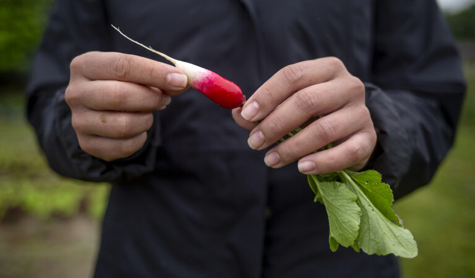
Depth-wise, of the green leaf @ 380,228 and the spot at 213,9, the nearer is the green leaf @ 380,228.
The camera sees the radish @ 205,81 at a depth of 12.4 in.
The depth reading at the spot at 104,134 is 11.8 in.
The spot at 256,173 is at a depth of 14.2 in.
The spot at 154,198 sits 14.9 in from the camera.
